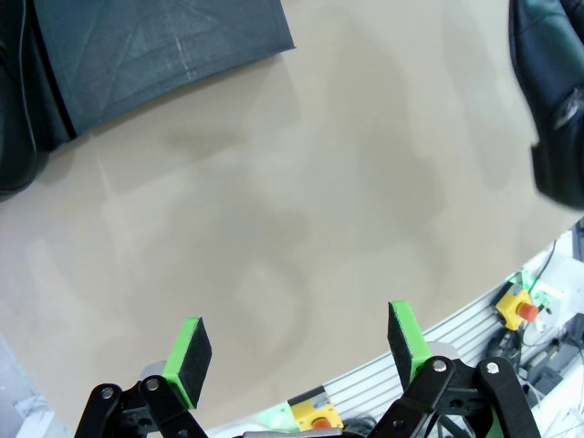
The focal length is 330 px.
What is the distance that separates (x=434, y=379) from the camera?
0.278 feet

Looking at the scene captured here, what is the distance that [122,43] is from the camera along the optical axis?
22.5 cm

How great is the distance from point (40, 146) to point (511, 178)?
591 millimetres

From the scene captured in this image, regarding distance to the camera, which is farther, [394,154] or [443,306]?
[443,306]

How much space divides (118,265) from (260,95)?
24.1 centimetres

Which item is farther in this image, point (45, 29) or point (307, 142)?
point (307, 142)

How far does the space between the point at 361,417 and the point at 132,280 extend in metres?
0.54

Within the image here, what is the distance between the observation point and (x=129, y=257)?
12.90 inches

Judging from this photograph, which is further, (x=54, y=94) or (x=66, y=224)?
(x=66, y=224)

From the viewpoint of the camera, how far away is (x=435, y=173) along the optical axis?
0.40m

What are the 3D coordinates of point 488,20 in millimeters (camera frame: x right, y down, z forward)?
(304, -318, 381)

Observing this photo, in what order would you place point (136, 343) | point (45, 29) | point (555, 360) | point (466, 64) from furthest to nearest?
1. point (555, 360)
2. point (466, 64)
3. point (136, 343)
4. point (45, 29)

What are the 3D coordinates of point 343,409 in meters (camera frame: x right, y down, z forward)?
(0.100, 0.371, 0.589)

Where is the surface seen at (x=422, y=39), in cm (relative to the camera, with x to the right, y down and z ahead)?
(16.7, -24.0, 36.2)

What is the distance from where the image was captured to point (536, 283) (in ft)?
2.08

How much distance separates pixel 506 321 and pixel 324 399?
434 mm

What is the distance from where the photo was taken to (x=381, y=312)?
40.9 cm

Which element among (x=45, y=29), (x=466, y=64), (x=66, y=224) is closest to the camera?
(x=45, y=29)

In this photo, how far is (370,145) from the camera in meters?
0.37

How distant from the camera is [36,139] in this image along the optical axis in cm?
21.2

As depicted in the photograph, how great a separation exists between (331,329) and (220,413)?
0.19 metres

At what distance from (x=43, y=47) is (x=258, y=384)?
0.44m

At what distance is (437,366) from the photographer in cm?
9.0
